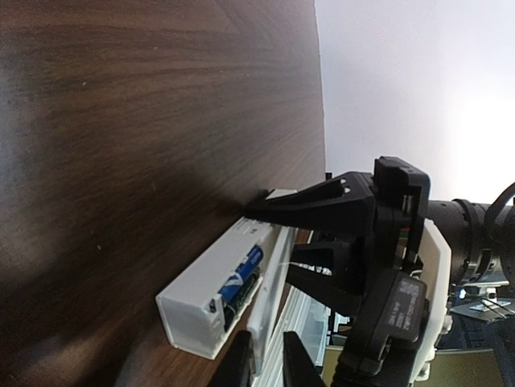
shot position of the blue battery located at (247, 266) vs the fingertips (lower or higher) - higher
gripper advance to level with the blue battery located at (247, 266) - 3.0 cm
